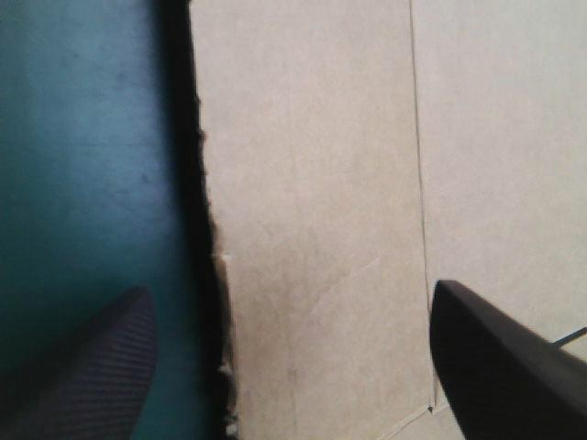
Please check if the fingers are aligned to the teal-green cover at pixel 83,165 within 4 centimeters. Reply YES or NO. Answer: NO
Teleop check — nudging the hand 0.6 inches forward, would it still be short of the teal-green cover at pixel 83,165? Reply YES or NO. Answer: YES
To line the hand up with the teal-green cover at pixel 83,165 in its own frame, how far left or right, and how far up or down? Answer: left: 6.1 centimeters and up: 3.4 centimeters
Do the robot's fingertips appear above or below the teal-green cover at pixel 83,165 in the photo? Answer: below
